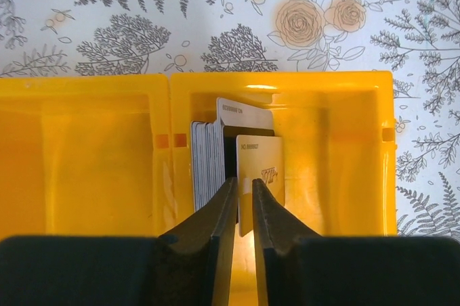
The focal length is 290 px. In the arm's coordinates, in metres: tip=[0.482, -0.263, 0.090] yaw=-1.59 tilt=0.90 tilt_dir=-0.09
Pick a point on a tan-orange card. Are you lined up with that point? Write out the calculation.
Tan-orange card: pixel (259, 148)
Spot straight below the gripper: (238, 172)
Gap right in the image ≈ 0.010 m
Gap up in the image ≈ 0.018 m
Image right, in the arm's axes = (cos(yaw), sin(yaw)) = (cos(-1.59), sin(-1.59)) = (-0.019, -1.000)
Image up, in the arm's axes = (-sin(yaw), cos(yaw)) = (1.000, -0.019)
Move = gap right * image right + gap up * image up = 0.010 * (-0.019, -1.000) + 0.018 * (1.000, -0.019) = (0.018, -0.010) m
Goal = tip + move = (0.482, -0.263) + (0.018, -0.010) = (0.500, -0.273) m
Distance to move = sqrt(0.018^2 + (-0.010)^2) = 0.021 m
Lined up (within 0.02 m)? 0.021 >= 0.02, so no
